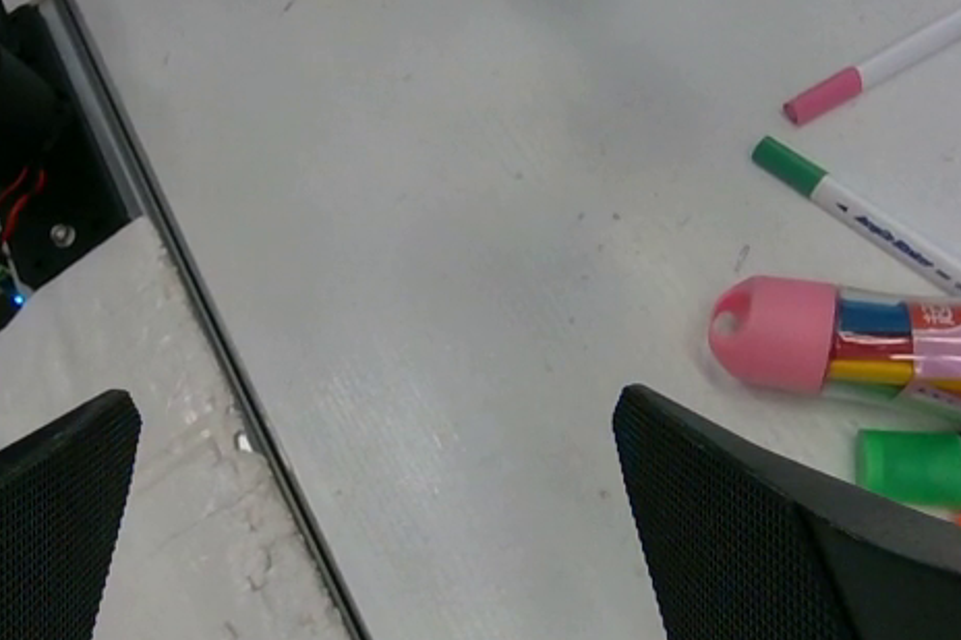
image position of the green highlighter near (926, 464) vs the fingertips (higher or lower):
lower
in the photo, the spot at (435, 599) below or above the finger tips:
below
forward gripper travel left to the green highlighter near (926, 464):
0.053 metres
